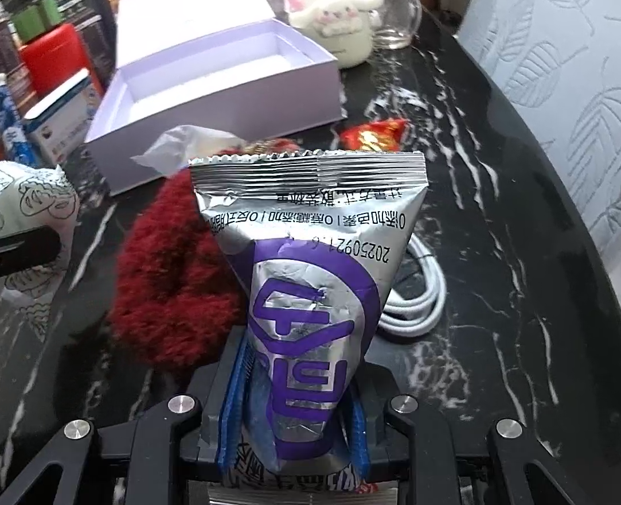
Operator: Where along the depth axis is the point at (293,103), counting from the camera, in centimeters? Roughly is fine. Number only.
Robot: 28
Operator: Would you say the point at (336,145) or the point at (534,63) is farther from the camera?
Robot: point at (534,63)
Operator: Checking: how far is the point at (565,279) from my camera right now, in centimeters? Roughly is fine. Number only.
Robot: 17
Operator: the depth at the point at (285,165), in centimeters? Roughly is fine. Number only.
Robot: 9
